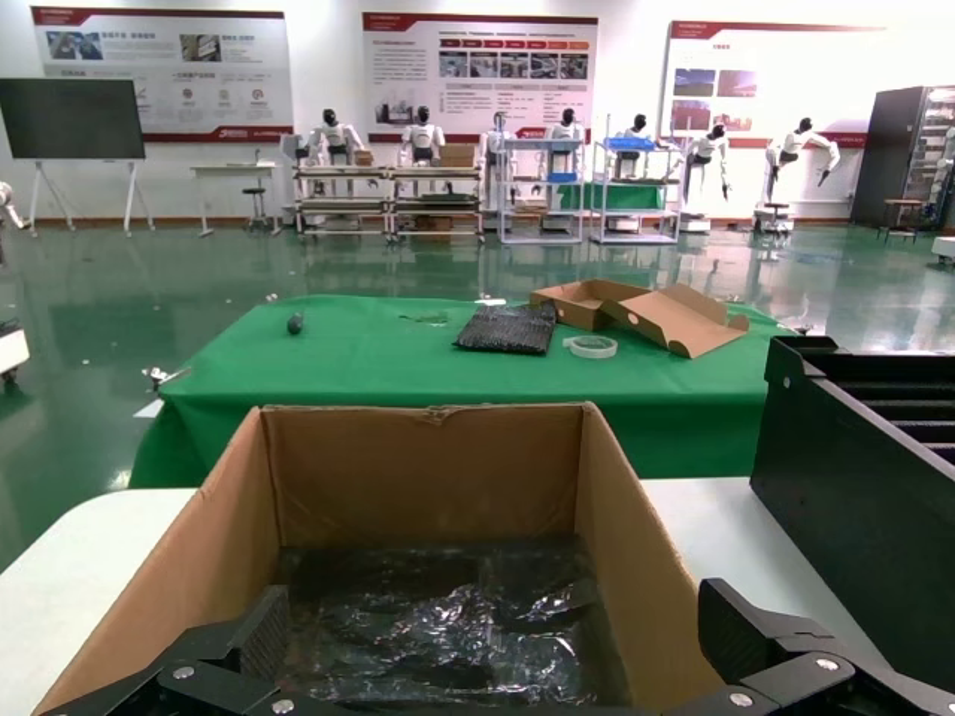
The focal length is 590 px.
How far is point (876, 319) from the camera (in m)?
4.427
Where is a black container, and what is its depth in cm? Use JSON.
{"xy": [854, 473], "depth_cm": 43.6}
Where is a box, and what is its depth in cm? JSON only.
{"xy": [681, 319], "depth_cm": 117.5}
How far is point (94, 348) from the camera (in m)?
3.753
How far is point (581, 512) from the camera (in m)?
0.437
